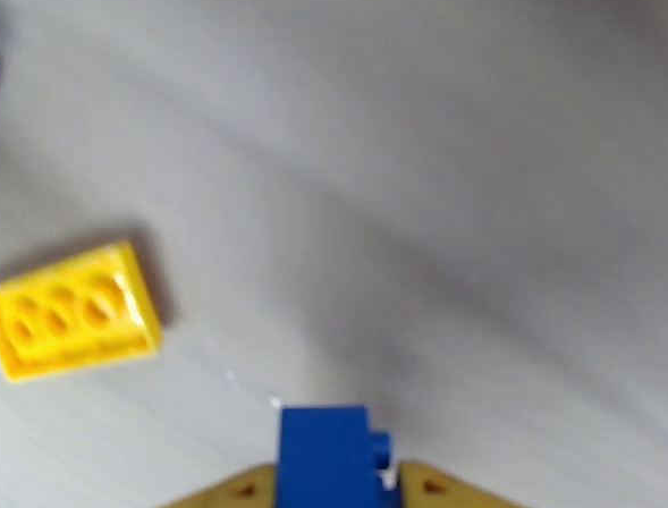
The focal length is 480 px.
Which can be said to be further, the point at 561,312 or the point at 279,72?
the point at 561,312

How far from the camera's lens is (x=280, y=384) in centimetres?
14.4

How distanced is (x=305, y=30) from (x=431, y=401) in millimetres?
119

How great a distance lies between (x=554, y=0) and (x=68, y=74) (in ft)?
0.49

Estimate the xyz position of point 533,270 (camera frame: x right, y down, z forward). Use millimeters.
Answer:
(62, 5, 138)

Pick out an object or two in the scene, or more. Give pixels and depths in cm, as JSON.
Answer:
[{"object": "blue brick", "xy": [327, 458], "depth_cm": 8.5}, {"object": "yellow plate", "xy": [72, 323], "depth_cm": 12.6}]

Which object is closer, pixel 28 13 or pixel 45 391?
pixel 28 13

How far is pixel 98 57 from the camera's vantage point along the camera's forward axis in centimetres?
11.7

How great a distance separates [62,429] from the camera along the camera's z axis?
0.15m

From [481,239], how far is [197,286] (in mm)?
84

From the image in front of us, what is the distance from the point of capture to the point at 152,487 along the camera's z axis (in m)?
0.15

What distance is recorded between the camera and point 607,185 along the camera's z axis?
0.432ft

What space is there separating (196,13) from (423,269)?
0.10 metres

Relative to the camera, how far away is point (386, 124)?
125 millimetres

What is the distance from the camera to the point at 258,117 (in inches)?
4.87

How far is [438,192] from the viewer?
0.429ft

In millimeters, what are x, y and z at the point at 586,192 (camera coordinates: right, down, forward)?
(79, -19, 132)
